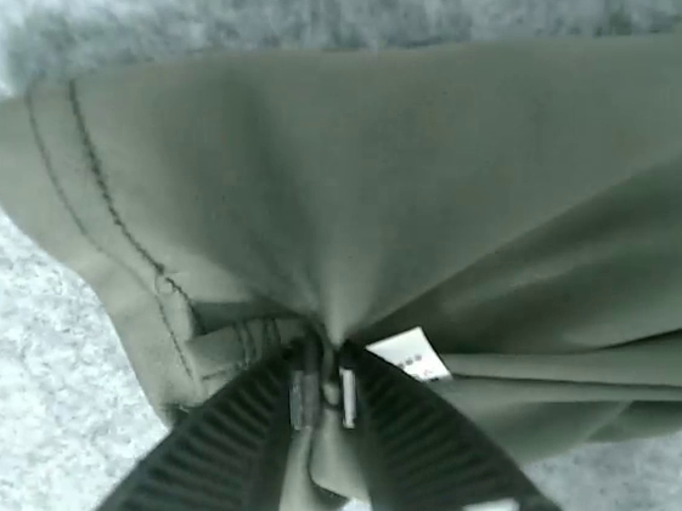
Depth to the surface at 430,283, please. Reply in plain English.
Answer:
Relative to the camera, the surface at 430,283 sits at a depth of 5.1 inches.
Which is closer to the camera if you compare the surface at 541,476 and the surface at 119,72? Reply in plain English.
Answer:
Measured from the camera, the closer of the surface at 541,476 and the surface at 119,72 is the surface at 119,72.
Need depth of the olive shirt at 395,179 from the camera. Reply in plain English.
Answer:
In this image, the depth of the olive shirt at 395,179 is roughly 4.6 inches.
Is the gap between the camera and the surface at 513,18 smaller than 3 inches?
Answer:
no
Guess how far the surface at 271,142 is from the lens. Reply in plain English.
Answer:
From the viewpoint of this photo, the surface at 271,142 is 4.4 inches away.
